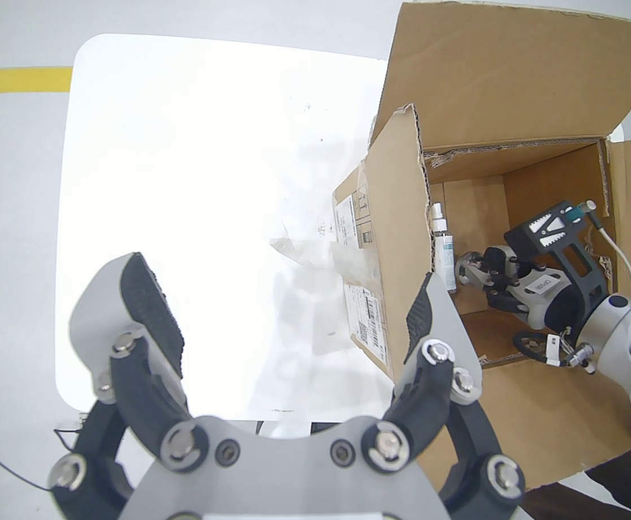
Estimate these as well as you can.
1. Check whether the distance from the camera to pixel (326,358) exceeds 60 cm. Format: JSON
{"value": false}
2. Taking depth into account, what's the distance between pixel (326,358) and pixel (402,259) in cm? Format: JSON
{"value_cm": 28.5}
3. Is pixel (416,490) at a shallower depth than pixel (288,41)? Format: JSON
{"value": true}
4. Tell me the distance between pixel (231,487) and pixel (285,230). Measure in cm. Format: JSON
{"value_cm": 38.6}
